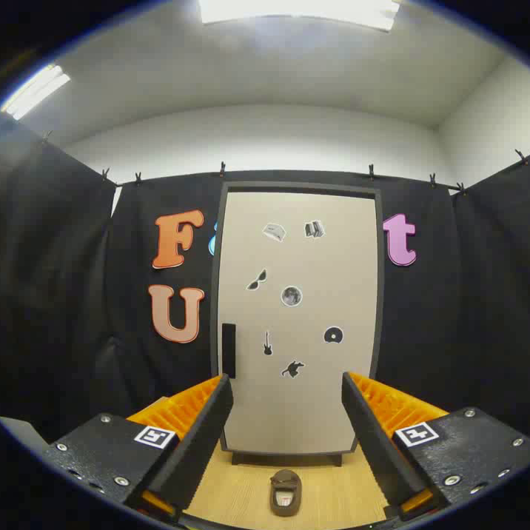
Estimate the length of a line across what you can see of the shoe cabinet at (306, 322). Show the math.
Actual size ≈ 36.3 cm
Edges: (217, 319), (380, 325)
Size in pixels = √((380 − 217)² + (325 − 319)²) = 163 px
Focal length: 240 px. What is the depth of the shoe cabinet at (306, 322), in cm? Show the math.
Depth = focal length × actual size / size in pixels = 240 × 36.3 / 163 = 53.4 cm
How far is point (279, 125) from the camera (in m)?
1.640
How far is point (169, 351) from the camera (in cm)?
108.3
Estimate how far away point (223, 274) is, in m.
0.521
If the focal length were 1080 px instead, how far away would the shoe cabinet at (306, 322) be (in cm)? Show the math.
Depth = focal length × actual size / size in pixels = 1080 × 36.3 / 163 = 240.5 cm
